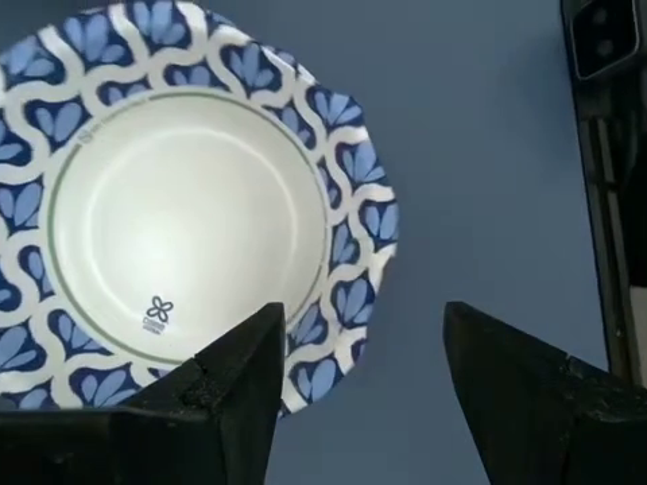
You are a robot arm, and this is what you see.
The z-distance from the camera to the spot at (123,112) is twenty-two centimetres.
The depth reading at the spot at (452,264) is twenty-nine centimetres.
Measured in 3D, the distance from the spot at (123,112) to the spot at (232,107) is six centimetres.
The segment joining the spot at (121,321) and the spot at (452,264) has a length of twenty centimetres.
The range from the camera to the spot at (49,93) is twenty centimetres.
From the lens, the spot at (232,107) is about twenty-two centimetres away.
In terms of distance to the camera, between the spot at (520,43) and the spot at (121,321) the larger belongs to the spot at (520,43).
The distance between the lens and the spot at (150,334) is twenty-two centimetres.
